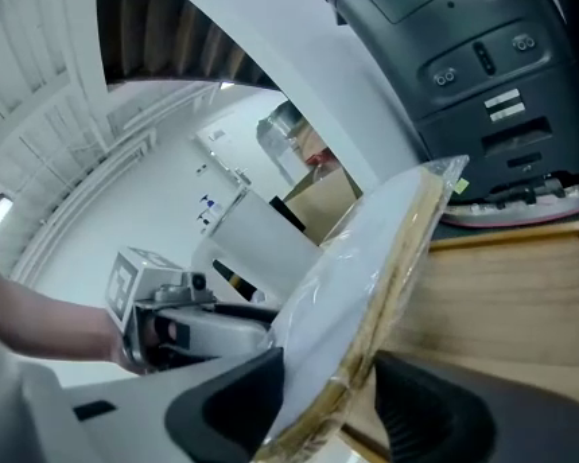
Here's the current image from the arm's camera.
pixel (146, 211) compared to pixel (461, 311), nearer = pixel (461, 311)
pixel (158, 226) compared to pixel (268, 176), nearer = pixel (158, 226)
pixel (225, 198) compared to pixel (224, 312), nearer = pixel (224, 312)
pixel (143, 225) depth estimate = 9 feet
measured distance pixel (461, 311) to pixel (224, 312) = 1 foot
